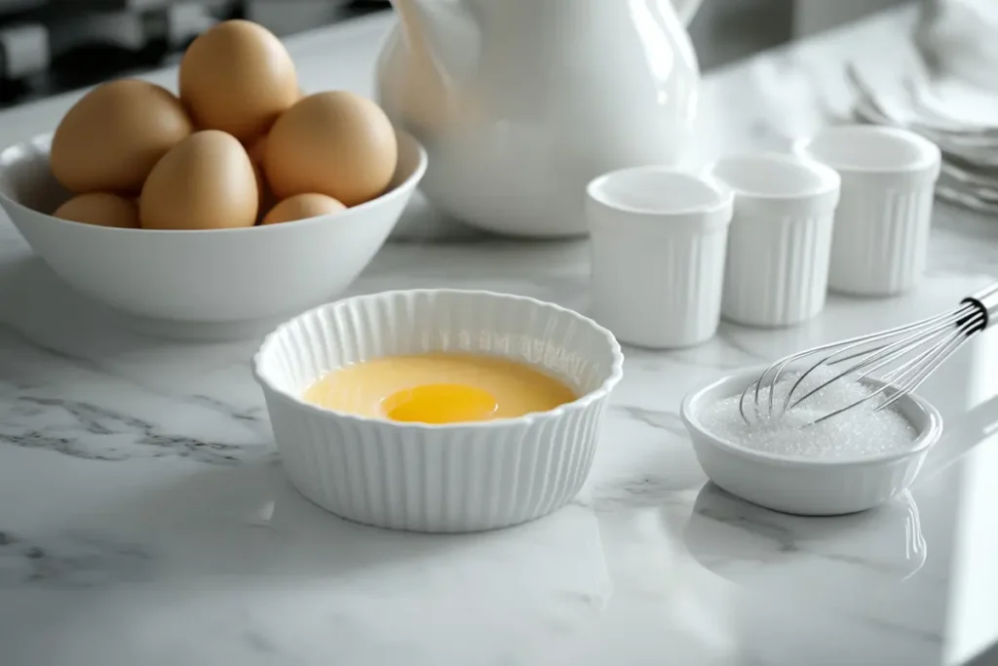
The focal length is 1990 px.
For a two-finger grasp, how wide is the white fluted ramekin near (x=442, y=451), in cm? roughly 11.1 cm
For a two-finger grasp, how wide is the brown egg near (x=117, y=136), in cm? roughly 4.1 cm
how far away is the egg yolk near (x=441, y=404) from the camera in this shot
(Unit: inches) roughly 26.9 in
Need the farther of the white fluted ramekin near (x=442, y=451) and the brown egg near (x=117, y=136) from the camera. the brown egg
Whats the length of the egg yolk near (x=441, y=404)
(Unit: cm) roughly 4.0 cm
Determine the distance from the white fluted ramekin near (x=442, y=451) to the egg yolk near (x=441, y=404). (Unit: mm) roughly 51 mm
